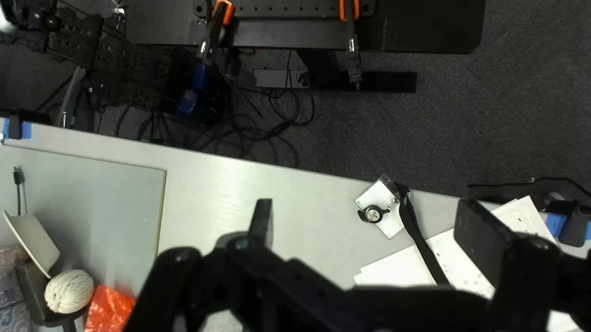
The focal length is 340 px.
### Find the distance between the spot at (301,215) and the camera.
0.599 m

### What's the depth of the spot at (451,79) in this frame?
1.226 m

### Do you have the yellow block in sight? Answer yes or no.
no

